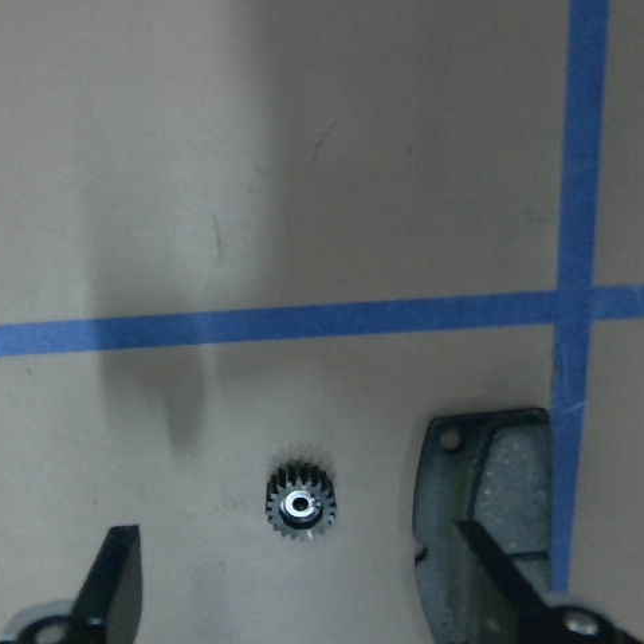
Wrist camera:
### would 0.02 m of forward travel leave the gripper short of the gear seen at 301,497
Yes

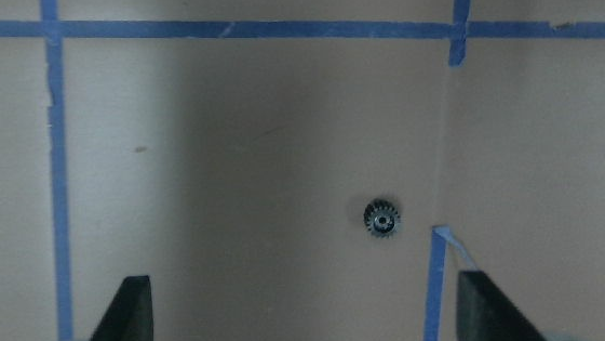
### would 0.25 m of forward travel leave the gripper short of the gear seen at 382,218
No

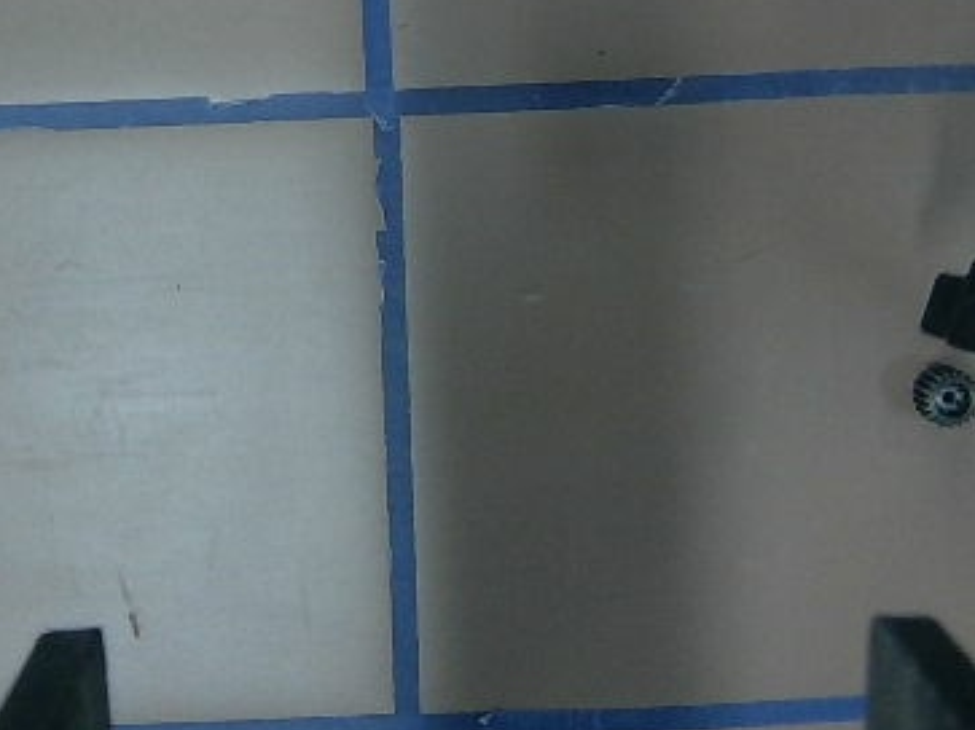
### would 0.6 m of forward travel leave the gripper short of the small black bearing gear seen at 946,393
No

